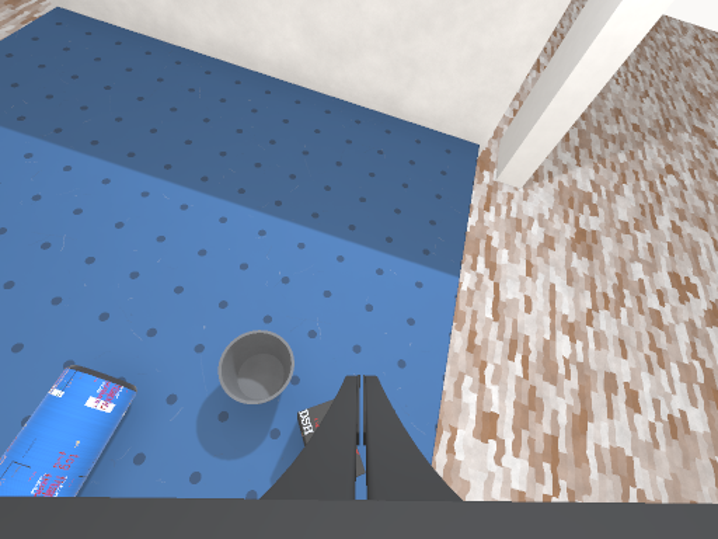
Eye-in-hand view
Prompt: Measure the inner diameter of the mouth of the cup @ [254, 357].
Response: 69 mm

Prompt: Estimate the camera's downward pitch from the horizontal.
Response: 59 deg

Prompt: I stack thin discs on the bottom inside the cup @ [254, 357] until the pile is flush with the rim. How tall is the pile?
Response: 49 mm

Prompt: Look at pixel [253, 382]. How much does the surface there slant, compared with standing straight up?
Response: 90 deg

